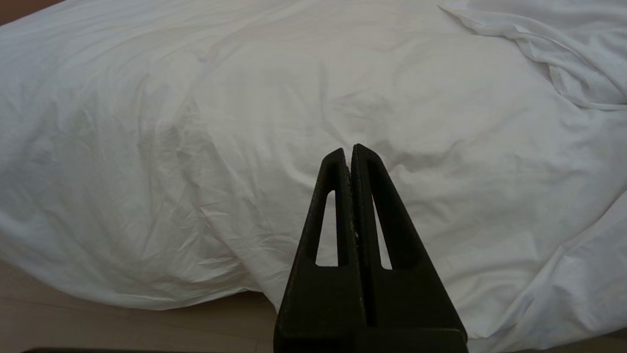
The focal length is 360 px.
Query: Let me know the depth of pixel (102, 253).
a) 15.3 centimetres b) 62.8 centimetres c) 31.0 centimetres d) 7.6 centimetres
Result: b)
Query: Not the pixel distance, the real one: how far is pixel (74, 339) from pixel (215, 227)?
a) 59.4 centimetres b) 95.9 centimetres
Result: a)
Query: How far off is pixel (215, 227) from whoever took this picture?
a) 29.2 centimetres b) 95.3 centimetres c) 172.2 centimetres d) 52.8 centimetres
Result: d)
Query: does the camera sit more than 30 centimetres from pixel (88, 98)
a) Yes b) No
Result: a)
